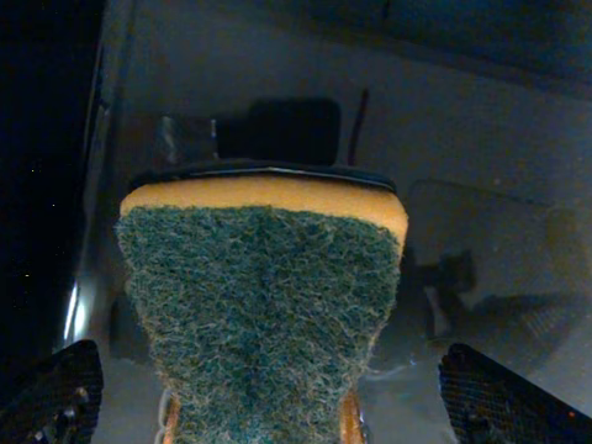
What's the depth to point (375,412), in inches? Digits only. 4.4
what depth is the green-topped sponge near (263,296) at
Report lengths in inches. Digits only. 3.1
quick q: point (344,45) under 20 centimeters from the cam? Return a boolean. True
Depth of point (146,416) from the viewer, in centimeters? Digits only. 10.7
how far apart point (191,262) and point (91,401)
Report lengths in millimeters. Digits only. 46
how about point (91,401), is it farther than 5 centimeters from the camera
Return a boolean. True
